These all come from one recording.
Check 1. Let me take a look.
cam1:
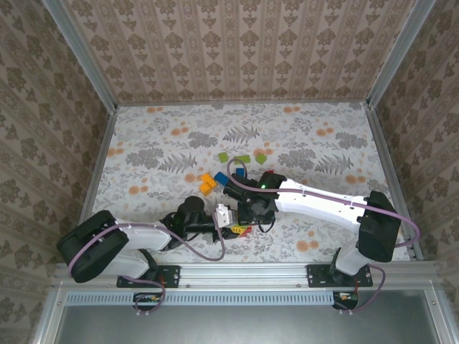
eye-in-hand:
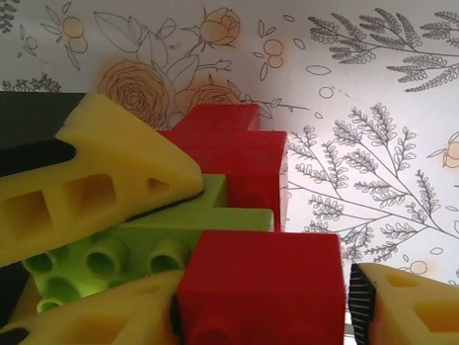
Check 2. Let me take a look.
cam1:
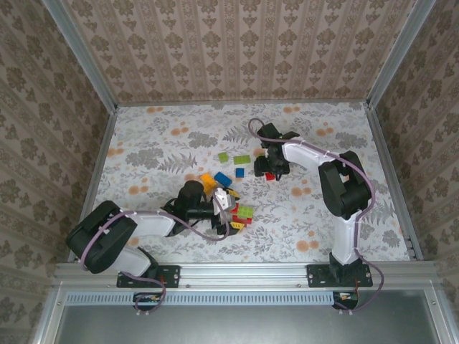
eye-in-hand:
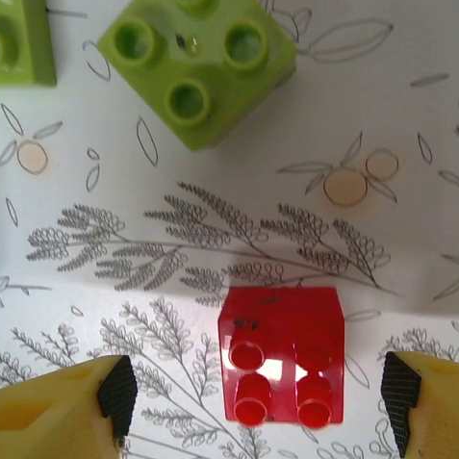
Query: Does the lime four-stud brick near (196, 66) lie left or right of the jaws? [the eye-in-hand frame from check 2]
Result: Left
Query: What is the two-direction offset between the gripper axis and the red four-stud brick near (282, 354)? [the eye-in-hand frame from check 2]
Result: Right: 0.2 inches / up: 0.2 inches
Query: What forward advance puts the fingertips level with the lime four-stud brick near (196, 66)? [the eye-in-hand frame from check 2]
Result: 0.7 inches
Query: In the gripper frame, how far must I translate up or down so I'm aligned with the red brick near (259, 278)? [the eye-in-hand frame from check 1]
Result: Up: 0.6 inches
